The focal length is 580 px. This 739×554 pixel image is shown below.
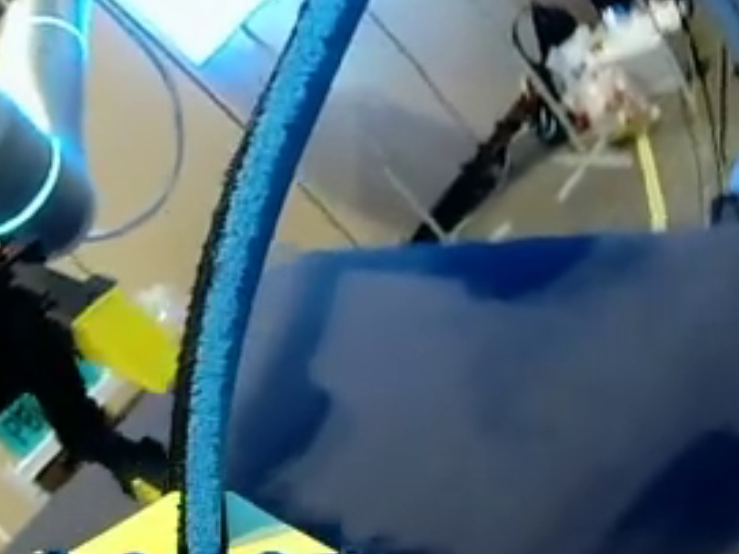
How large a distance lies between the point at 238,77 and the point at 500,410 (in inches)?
77.65

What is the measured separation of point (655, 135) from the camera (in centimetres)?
184.7

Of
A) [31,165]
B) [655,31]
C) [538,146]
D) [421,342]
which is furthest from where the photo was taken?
[538,146]

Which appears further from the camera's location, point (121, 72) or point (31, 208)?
point (121, 72)

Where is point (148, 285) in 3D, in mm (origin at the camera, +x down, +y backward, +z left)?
(32, -2056, 827)

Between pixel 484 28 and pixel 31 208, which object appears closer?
pixel 31 208

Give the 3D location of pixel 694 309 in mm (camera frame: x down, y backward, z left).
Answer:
(18, -302, -195)

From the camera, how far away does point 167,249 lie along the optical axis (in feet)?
6.74

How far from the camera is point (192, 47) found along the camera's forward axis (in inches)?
70.38

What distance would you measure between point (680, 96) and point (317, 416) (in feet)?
6.56

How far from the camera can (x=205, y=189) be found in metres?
2.07

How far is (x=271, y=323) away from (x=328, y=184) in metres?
1.54

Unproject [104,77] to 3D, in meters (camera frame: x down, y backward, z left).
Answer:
(-0.764, -1.908, 0.958)

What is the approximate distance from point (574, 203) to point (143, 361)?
1.97 metres

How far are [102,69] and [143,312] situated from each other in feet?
6.85

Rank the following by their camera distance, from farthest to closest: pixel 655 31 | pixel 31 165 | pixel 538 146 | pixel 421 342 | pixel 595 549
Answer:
1. pixel 538 146
2. pixel 655 31
3. pixel 421 342
4. pixel 31 165
5. pixel 595 549

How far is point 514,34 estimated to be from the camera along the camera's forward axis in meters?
2.55

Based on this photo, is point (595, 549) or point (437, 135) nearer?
point (595, 549)

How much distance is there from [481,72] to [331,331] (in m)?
2.30

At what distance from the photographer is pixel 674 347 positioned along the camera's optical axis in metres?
0.29

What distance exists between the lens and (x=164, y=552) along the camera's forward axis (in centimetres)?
8.1

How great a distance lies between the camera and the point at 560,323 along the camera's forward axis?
1.264 feet

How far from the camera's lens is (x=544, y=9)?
2363 millimetres
